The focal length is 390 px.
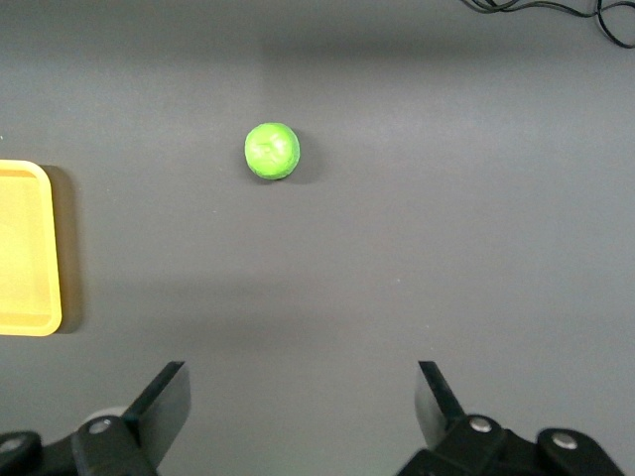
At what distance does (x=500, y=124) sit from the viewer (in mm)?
532

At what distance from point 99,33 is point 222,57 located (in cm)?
17.6

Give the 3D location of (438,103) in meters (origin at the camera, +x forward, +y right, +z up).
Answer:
(0.530, 0.164, 0.189)

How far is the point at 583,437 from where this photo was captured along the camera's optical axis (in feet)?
0.312

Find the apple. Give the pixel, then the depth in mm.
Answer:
(273, 151), 480 mm

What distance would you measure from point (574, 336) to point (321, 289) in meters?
0.393

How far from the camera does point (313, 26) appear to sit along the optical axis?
0.520 metres

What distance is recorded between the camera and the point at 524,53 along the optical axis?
1.689ft

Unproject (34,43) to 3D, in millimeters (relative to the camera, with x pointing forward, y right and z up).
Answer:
(538, -404, 278)

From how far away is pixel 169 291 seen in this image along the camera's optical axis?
1.948 ft

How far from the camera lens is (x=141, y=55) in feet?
1.755

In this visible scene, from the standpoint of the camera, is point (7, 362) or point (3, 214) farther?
point (7, 362)

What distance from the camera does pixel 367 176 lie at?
55.1 centimetres

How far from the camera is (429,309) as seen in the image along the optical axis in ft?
1.911

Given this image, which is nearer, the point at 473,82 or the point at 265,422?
the point at 473,82

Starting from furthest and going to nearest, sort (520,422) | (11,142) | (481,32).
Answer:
(520,422), (11,142), (481,32)

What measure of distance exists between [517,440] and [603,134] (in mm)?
579

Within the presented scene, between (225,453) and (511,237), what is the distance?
1.888 feet

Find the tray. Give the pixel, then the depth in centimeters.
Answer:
[53,249], 56.7 centimeters
